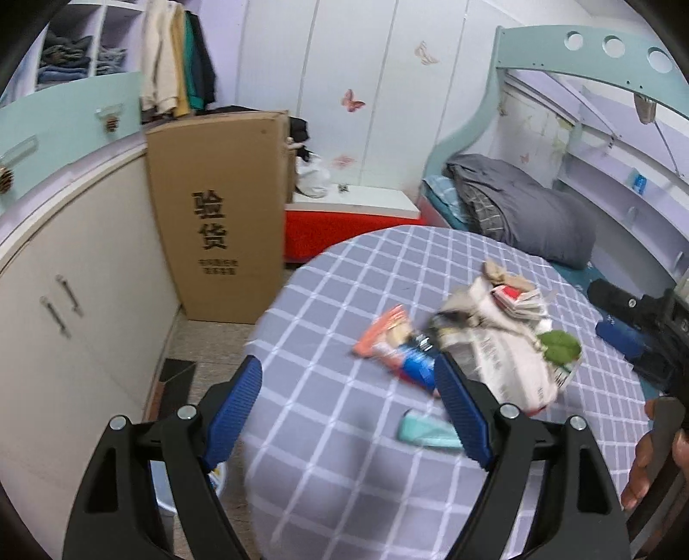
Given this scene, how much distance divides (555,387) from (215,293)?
107.3 centimetres

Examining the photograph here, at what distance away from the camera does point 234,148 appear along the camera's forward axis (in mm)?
631

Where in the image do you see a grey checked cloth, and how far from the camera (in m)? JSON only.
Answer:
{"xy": [344, 474], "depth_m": 0.143}

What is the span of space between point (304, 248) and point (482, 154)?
49.23 inches

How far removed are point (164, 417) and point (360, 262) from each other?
0.920 meters

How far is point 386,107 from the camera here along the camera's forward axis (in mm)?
1173

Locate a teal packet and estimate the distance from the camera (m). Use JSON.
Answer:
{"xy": [424, 433], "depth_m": 0.171}

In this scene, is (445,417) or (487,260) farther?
(487,260)

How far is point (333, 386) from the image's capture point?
0.642 feet

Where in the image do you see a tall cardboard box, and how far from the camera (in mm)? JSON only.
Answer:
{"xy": [223, 215], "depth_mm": 767}

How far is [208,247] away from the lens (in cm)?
83.5

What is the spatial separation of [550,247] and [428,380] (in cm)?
122.4

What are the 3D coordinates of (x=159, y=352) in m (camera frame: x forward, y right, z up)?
(0.809, -0.718, -0.249)

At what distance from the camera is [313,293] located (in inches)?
10.74

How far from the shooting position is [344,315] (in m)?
0.255

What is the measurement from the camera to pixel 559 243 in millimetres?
965

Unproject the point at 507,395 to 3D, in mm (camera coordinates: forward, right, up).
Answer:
(175, 132, -88)

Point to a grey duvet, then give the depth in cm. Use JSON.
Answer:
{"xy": [529, 211], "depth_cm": 94.0}

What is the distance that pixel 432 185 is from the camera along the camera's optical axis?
1.400m

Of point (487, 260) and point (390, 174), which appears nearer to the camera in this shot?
point (487, 260)
